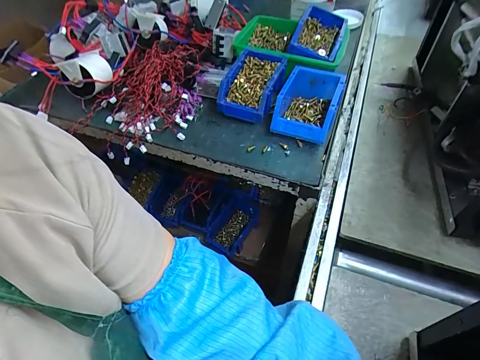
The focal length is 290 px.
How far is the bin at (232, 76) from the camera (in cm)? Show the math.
Endpoints: (260, 52), (241, 120)
Physical span: about 15.6 cm
Span in the image = sqrt((260 - 241)^2 + (120 - 52)^2) = 71 px
Depth = focal length * physical span / span in the image = 290 * 15.6 / 71 = 63.7 cm
